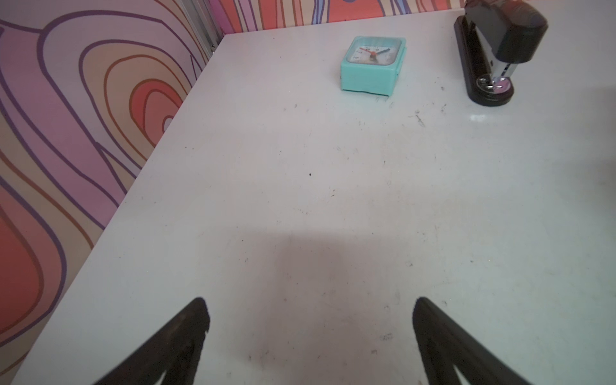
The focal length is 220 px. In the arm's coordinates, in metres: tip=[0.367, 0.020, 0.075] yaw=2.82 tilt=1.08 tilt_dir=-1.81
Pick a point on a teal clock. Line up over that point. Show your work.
Teal clock: pixel (371, 64)
Where the gripper would land: (321, 326)
Gap right in the picture ≈ 0.065 m
Gap up in the picture ≈ 0.214 m
Picture right, in the arm's axes = (cos(yaw), sin(yaw)) = (cos(2.82), sin(2.82)) = (-0.949, 0.316)
Picture up, in the arm's axes = (-sin(yaw), cos(yaw)) = (-0.316, -0.949)
Move = gap right * picture right + gap up * picture up = 0.065 * (-0.949, 0.316) + 0.214 * (-0.316, -0.949) = (-0.129, -0.183) m
Target = tip + move = (0.367, 0.020) + (-0.129, -0.183) = (0.238, -0.163) m
Distance to move = sqrt((-0.129)^2 + (-0.183)^2) = 0.224 m
Already lined up (within 0.02 m)? 0.224 >= 0.02, so no
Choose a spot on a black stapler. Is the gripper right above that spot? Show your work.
Black stapler: pixel (501, 28)
Where the gripper would land: (321, 326)
Gap right in the picture ≈ 0.168 m
Gap up in the picture ≈ 0.195 m
Picture right, in the arm's axes = (cos(yaw), sin(yaw)) = (cos(2.82), sin(2.82)) = (-0.949, 0.316)
Picture up, in the arm's axes = (-sin(yaw), cos(yaw)) = (-0.316, -0.949)
Move = gap right * picture right + gap up * picture up = 0.168 * (-0.949, 0.316) + 0.195 * (-0.316, -0.949) = (-0.221, -0.132) m
Target = tip + move = (0.367, 0.020) + (-0.221, -0.132) = (0.146, -0.112) m
Distance to move = sqrt((-0.221)^2 + (-0.132)^2) = 0.257 m
Lined up (within 0.02 m)? 0.257 >= 0.02, so no
